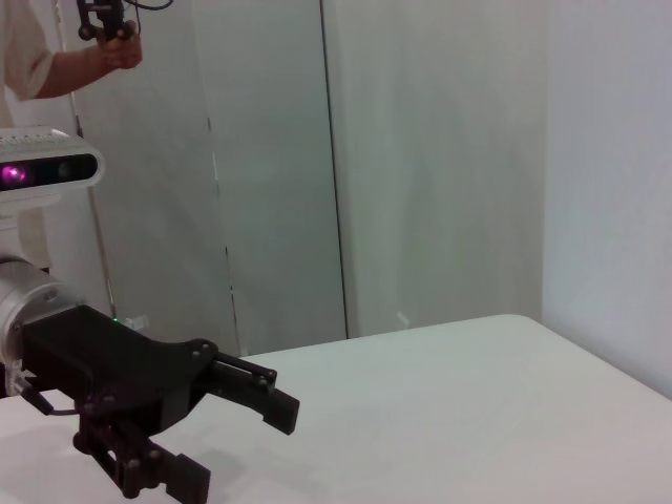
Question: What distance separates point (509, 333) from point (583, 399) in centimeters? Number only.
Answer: 17.1

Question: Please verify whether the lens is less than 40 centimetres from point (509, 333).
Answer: no

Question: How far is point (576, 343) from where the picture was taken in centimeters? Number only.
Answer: 75.5

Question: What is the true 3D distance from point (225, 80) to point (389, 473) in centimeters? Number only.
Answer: 139.5

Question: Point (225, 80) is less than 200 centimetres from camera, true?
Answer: yes

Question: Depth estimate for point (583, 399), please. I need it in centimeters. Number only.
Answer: 60.9

